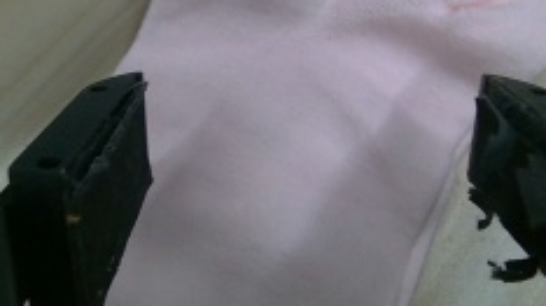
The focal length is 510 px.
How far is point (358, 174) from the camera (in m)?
0.12
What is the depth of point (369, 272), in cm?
11.8
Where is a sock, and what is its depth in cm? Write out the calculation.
Pixel: (337, 17)
Edges: (120, 65), (442, 197)
Size in the image = sqrt((442 - 120)**2 + (197 - 65)**2) = 348 px
Physical size ~ 8.7 cm
Depth = focal length * physical size / size in the image = 510 * 8.7 / 348 = 12.8 cm
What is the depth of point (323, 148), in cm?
12.6
